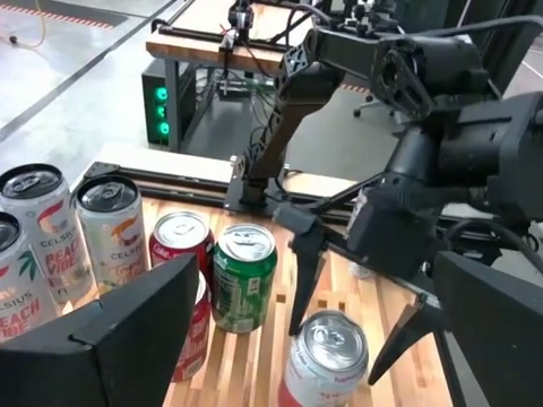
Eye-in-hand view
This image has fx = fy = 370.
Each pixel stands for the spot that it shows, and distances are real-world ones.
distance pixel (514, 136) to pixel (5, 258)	37.0 centimeters
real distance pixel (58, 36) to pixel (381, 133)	320.4 centimeters
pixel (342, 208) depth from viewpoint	86.5 centimeters
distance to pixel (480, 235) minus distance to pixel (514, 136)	62.6 centimeters
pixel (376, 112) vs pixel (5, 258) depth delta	294.2 centimeters
